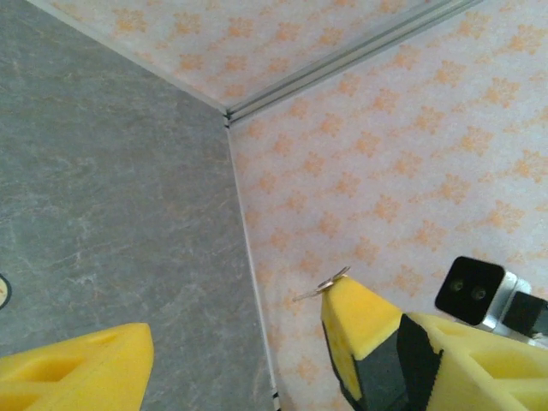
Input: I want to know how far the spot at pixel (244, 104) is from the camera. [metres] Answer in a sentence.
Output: The camera is separated from the spot at pixel (244, 104) by 0.838 metres.
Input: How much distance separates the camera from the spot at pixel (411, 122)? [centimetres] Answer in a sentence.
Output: The spot at pixel (411, 122) has a depth from the camera of 65.9 centimetres.
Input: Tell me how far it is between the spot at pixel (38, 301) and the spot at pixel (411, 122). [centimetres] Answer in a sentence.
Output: Going straight from the spot at pixel (38, 301) to the spot at pixel (411, 122) covers 66.1 centimetres.
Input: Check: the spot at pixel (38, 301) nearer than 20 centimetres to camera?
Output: No.
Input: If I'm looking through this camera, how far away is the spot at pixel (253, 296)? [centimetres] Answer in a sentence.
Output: Looking through the camera, the spot at pixel (253, 296) is about 68.4 centimetres away.
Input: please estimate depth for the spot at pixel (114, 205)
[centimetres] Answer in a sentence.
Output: The depth of the spot at pixel (114, 205) is 46.3 centimetres.
